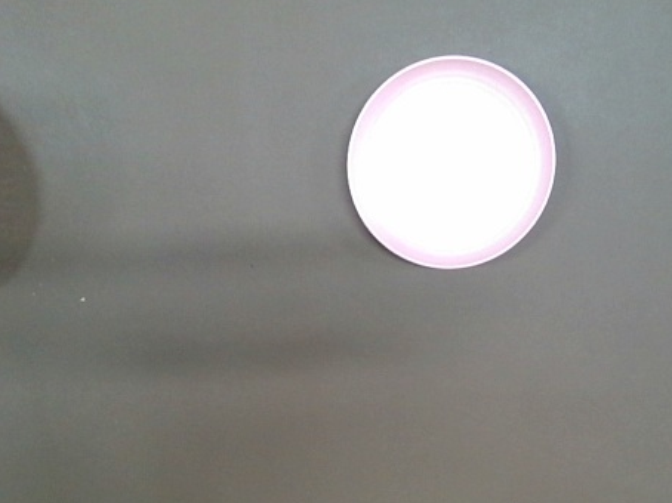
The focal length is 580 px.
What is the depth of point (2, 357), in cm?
63.6
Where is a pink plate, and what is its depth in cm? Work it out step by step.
Position in the image: (453, 156)
Edges: (376, 237), (526, 87)
Apparent size = √((526 − 376)² + (237 − 87)²) = 212 px
Physical size ≈ 19.6 cm
Depth = focal length × physical size / apparent size = 580 × 19.6 / 212 = 53.6 cm
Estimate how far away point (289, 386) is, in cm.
63.1
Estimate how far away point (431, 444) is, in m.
0.642
